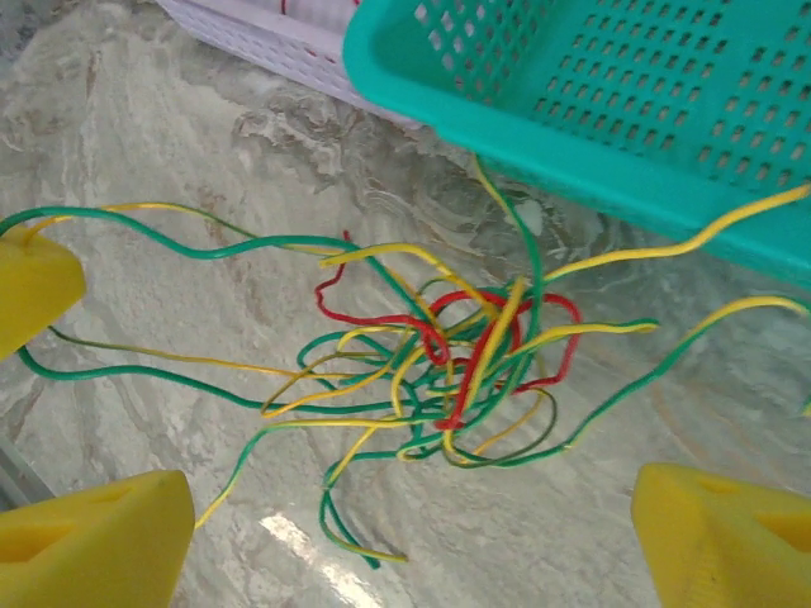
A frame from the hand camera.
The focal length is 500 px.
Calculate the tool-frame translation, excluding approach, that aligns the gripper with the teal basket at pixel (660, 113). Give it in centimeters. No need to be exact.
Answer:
Right by 13 centimetres and up by 5 centimetres
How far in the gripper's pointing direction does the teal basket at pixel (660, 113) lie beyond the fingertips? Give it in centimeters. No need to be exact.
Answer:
21 centimetres
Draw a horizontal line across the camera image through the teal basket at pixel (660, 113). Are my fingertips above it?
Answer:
No
